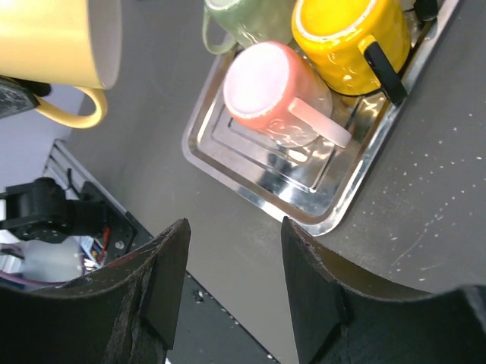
- If we want the gripper farther from the handle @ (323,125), do we nudge it right or left?
Options: left | right
- left
- Right or left — which way should the gripper go to back away from the yellow mug @ (355,41)?
Options: left | right
- left
- Looking at the picture, would you say the yellow mug @ (355,41) is left or right of the green mug @ (252,22)?
Options: left | right
- right
- Which side of the image would the pink mug @ (276,96) move toward on its way to the yellow mug @ (355,41), the left or the right?
Options: left | right
- right
- As seen in the frame, should the pink mug @ (276,96) be carried up or down to reach the yellow mug @ (355,41)?
Options: up | down
- up
